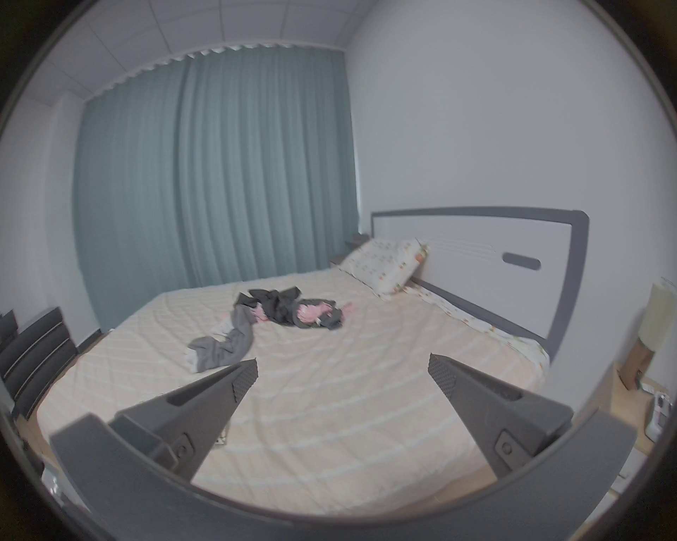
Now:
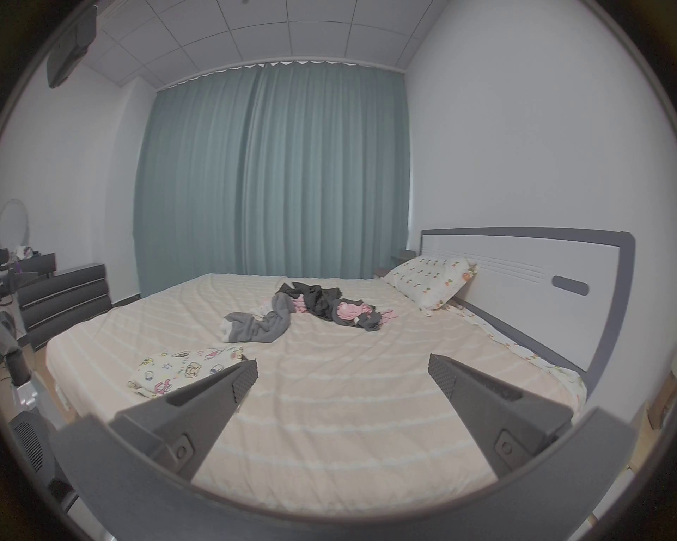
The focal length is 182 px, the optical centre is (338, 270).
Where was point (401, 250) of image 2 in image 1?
[353, 234]
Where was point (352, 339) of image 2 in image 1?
[317, 342]
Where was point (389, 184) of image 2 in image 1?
[334, 168]
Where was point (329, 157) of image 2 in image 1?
[269, 148]
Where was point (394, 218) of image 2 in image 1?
[343, 203]
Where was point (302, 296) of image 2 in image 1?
[260, 305]
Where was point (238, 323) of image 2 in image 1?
[202, 350]
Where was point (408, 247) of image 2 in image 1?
[360, 231]
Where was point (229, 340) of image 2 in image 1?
[197, 370]
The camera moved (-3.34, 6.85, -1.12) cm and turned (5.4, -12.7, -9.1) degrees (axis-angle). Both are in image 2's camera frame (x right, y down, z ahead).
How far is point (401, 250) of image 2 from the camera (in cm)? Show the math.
Match in image 1: (353, 234)
Lens distortion: small
Without the rotation = (353, 234) rotated by (-5.4, 12.7, 9.1) degrees = (399, 256)
Parallax in y = 256 − 250 = 6 px, too small to triangulate
Depth by eye ≈ 186.2 cm
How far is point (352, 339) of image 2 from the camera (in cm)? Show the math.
Match in image 1: (317, 342)
Lens distortion: small
Without the rotation = (317, 342) rotated by (-5.4, 12.7, 9.1) degrees = (344, 361)
Parallax in y = 361 − 339 = 22 px
Pixels from centre = 361 − 270 = 91 px
Depth = (focal length × move down − pixels from centre × move ahead) ÷ parallax = (182 × 6.85 − 91 × (-1.12)) ÷ 22 = (1246.7 − (-101.92)) ÷ 22 = 1348.62 ÷ 22 = 61.3 cm
